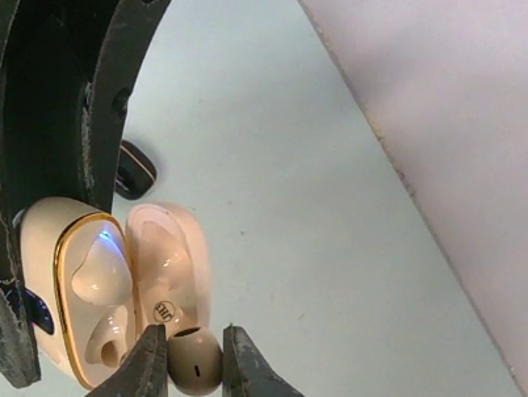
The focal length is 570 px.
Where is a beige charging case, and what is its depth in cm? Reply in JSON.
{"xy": [118, 281], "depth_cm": 13.9}
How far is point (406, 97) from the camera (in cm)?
66.6
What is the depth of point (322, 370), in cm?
58.0
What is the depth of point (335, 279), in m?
0.617
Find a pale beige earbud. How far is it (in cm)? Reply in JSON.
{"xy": [192, 345], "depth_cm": 13.8}
